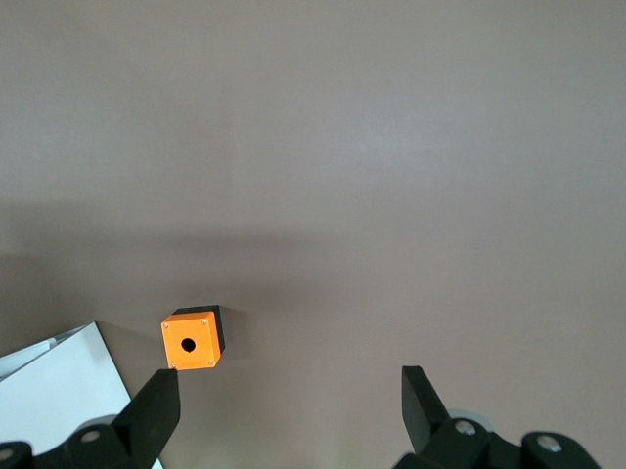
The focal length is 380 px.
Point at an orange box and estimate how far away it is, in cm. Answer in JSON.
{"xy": [192, 331], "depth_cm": 55.4}
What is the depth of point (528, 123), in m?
0.562
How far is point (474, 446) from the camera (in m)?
0.097
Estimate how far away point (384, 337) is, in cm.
61.8
